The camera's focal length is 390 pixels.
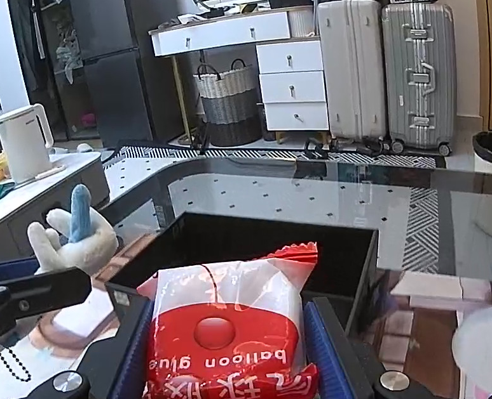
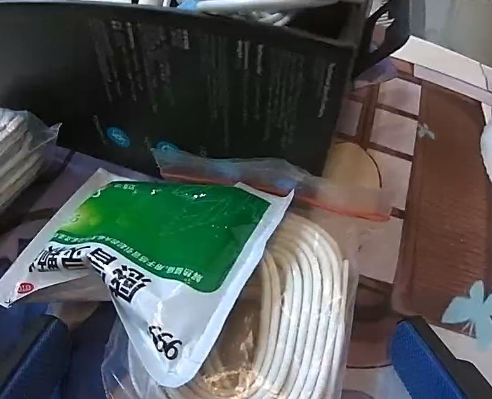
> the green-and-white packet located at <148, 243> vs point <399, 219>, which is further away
Point <399, 219>.
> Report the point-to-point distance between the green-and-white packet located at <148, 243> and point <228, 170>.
3.4 cm.
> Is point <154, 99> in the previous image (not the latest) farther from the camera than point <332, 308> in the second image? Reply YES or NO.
YES.
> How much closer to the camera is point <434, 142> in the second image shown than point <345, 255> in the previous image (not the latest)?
13.8 cm.
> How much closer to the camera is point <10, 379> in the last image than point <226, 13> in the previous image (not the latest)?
189.6 cm.
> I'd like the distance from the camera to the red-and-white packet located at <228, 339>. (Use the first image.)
10.1 cm.
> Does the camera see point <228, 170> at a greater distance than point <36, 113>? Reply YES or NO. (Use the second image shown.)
NO.
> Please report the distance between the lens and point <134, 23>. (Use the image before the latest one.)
211.7 cm.
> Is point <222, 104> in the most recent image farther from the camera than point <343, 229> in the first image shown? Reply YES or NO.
NO.
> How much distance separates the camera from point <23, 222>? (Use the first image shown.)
93.2 cm.
